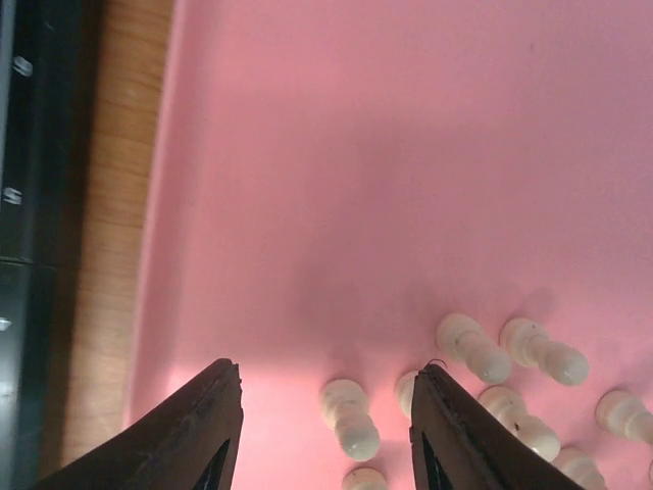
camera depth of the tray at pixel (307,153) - 0.123 meters
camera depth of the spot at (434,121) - 0.128 meters
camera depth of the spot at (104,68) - 0.113 meters
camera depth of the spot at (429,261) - 0.133 meters
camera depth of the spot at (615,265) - 0.144 meters
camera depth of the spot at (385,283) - 0.131 meters
